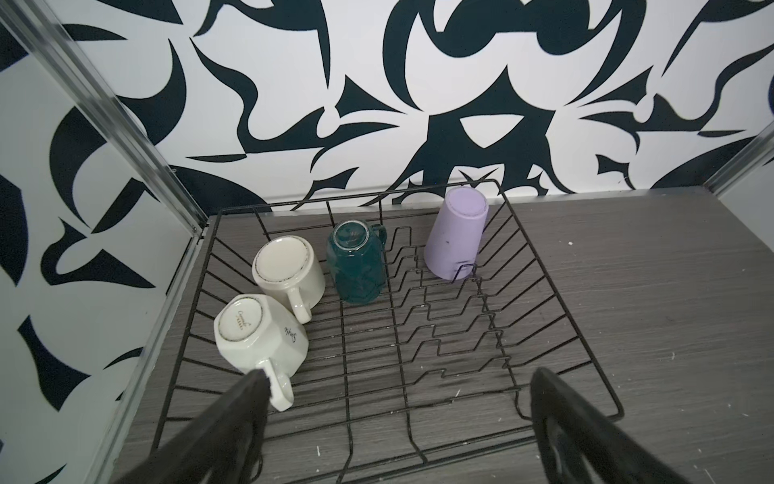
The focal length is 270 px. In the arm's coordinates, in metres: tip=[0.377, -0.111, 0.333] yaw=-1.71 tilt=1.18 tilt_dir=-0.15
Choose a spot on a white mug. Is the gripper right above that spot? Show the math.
White mug: pixel (255, 336)
Where the gripper would land: (389, 454)
Offset right in the image ≈ -0.137 m
Offset up in the image ≈ 0.080 m
Image right, in the arm's axes = (cos(yaw), sin(yaw)) = (cos(-1.71), sin(-1.71)) = (-0.139, -0.990)
Image up, in the arm's axes = (-sin(yaw), cos(yaw)) = (0.990, -0.139)
Move = offset right × image right + offset up × image up = -0.137 × (-0.139, -0.990) + 0.080 × (0.990, -0.139) = (0.098, 0.125) m
Goal = tip + move = (0.377, -0.111) + (0.098, 0.125) = (0.475, 0.014) m
Distance to move = √(0.098² + 0.125²) = 0.159 m
Lined up (within 0.02 m)? 0.159 ≥ 0.02, so no
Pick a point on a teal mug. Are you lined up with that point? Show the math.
Teal mug: pixel (356, 263)
Where the gripper would land: (389, 454)
Offset right in the image ≈ -0.045 m
Offset up in the image ≈ 0.175 m
Image right, in the arm's axes = (cos(yaw), sin(yaw)) = (cos(-1.71), sin(-1.71)) = (-0.139, -0.990)
Image up, in the arm's axes = (-sin(yaw), cos(yaw)) = (0.990, -0.139)
Move = offset right × image right + offset up × image up = -0.045 × (-0.139, -0.990) + 0.175 × (0.990, -0.139) = (0.180, 0.020) m
Goal = tip + move = (0.377, -0.111) + (0.180, 0.020) = (0.557, -0.091) m
Distance to move = √(0.180² + 0.020²) = 0.181 m
Lined up (within 0.02 m)? 0.181 ≥ 0.02, so no
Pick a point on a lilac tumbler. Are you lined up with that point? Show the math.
Lilac tumbler: pixel (458, 234)
Where the gripper would land: (389, 454)
Offset right in the image ≈ 0.095 m
Offset up in the image ≈ 0.227 m
Image right, in the arm's axes = (cos(yaw), sin(yaw)) = (cos(-1.71), sin(-1.71)) = (-0.139, -0.990)
Image up, in the arm's axes = (-sin(yaw), cos(yaw)) = (0.990, -0.139)
Move = offset right × image right + offset up × image up = 0.095 × (-0.139, -0.990) + 0.227 × (0.990, -0.139) = (0.212, -0.126) m
Goal = tip + move = (0.377, -0.111) + (0.212, -0.126) = (0.589, -0.237) m
Distance to move = √(0.212² + (-0.126)²) = 0.247 m
Lined up (within 0.02 m)? 0.247 ≥ 0.02, so no
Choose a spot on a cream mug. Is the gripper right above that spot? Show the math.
Cream mug: pixel (289, 268)
Where the gripper would land: (389, 454)
Offset right in the image ≈ -0.134 m
Offset up in the image ≈ 0.174 m
Image right, in the arm's axes = (cos(yaw), sin(yaw)) = (cos(-1.71), sin(-1.71)) = (-0.139, -0.990)
Image up, in the arm's axes = (-sin(yaw), cos(yaw)) = (0.990, -0.139)
Move = offset right × image right + offset up × image up = -0.134 × (-0.139, -0.990) + 0.174 × (0.990, -0.139) = (0.191, 0.108) m
Goal = tip + move = (0.377, -0.111) + (0.191, 0.108) = (0.568, -0.003) m
Distance to move = √(0.191² + 0.108²) = 0.219 m
Lined up (within 0.02 m)? 0.219 ≥ 0.02, so no
